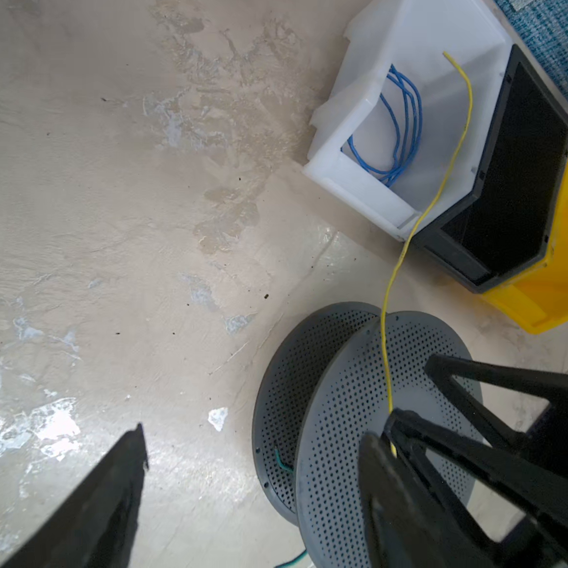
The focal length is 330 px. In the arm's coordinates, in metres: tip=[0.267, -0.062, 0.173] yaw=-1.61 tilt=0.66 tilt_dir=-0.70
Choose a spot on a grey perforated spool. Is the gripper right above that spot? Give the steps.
Grey perforated spool: at (347, 411)
Going straight down, the gripper lands at: (152, 347)
Gap right in the picture: about 0.121 m
Gap up in the picture: about -0.040 m
Picture right, in the arm's axes = (cos(yaw), sin(yaw)) = (cos(-1.61), sin(-1.61)) = (-0.039, -0.999)
Picture up, in the arm's axes = (-sin(yaw), cos(yaw)) = (0.999, -0.039)
Move = gap right * picture right + gap up * picture up = 0.121 * (-0.039, -0.999) + (-0.040) * (0.999, -0.039) = (-0.045, -0.119) m
New position = tip + move = (0.267, -0.062) + (-0.045, -0.119) = (0.222, -0.181) m
Distance to move = sqrt((-0.045)^2 + (-0.119)^2) = 0.127 m
Lined up (within 0.02 m)? 0.127 >= 0.02, so no
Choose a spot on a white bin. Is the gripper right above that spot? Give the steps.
White bin: at (428, 17)
Going straight down, the gripper lands at: (152, 347)
Gap right in the picture: about 0.221 m
Gap up in the picture: about 0.260 m
Picture right, in the arm's axes = (cos(yaw), sin(yaw)) = (cos(-1.61), sin(-1.61)) = (-0.039, -0.999)
Picture up, in the arm's axes = (-sin(yaw), cos(yaw)) = (0.999, -0.039)
Move = gap right * picture right + gap up * picture up = 0.221 * (-0.039, -0.999) + 0.260 * (0.999, -0.039) = (0.251, -0.231) m
New position = tip + move = (0.267, -0.062) + (0.251, -0.231) = (0.518, -0.293) m
Distance to move = sqrt(0.251^2 + (-0.231)^2) = 0.341 m
Lined up (within 0.02 m)? 0.341 >= 0.02, so no
